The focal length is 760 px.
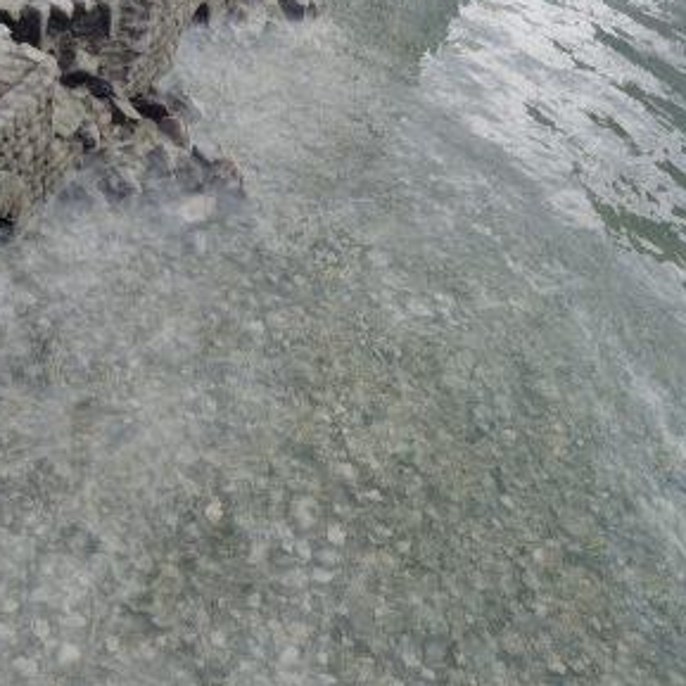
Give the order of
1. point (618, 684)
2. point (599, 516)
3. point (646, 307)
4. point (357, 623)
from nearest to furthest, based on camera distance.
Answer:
point (357, 623)
point (618, 684)
point (599, 516)
point (646, 307)

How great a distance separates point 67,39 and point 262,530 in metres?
7.80

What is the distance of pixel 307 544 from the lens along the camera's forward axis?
7949 millimetres

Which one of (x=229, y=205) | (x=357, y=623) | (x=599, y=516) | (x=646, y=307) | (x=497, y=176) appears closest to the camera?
(x=357, y=623)

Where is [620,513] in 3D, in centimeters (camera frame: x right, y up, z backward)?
(366, -228, -983)

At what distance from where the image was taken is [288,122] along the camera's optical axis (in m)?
14.3

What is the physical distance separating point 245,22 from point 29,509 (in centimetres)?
1223

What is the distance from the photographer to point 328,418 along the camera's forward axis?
9.42 metres

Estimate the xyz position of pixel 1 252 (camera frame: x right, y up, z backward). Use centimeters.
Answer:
(-414, 106, -935)

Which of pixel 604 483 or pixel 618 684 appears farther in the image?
pixel 604 483

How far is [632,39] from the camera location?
26618mm

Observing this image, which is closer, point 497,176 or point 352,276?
point 352,276

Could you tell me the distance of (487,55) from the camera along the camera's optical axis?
20792 millimetres

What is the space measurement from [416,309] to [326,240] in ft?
5.96

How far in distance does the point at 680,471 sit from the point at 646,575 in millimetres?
2174

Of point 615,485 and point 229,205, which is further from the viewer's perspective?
point 229,205

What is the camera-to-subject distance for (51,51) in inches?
438

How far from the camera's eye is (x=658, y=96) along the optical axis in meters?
22.9

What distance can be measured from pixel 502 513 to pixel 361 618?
2505mm

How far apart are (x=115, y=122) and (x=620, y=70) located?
17.9 m

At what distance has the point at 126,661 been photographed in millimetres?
6522

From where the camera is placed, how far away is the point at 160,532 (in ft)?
24.6

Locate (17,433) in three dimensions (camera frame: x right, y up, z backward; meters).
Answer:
(-3.30, -0.95, -7.72)
